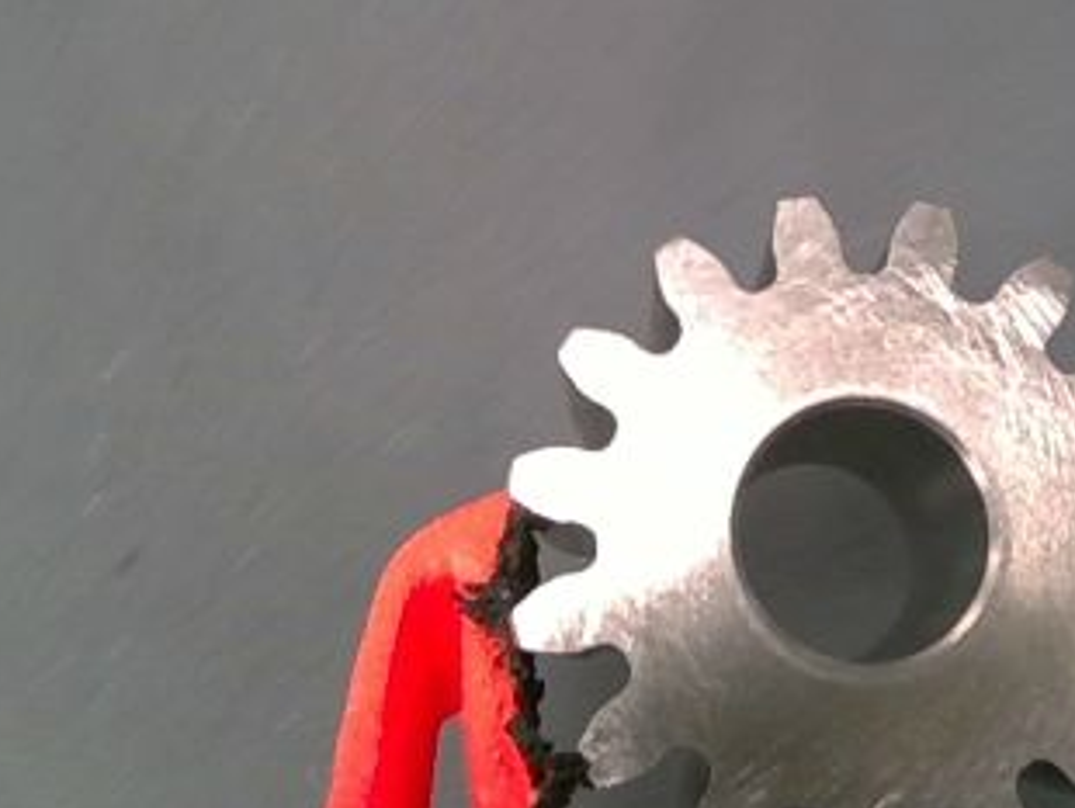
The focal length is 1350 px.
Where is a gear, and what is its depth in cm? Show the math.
Location: (868, 747)
Edges: (617, 782), (1059, 372)
Apparent size = sqrt((1059 - 617)^2 + (782 - 372)^2) = 603 px
True size: about 3.5 cm
Depth = focal length * true size / apparent size = 1350 * 3.5 / 603 = 7.8 cm
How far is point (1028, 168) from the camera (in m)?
0.155
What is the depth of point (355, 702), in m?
0.073
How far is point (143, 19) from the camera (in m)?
0.158
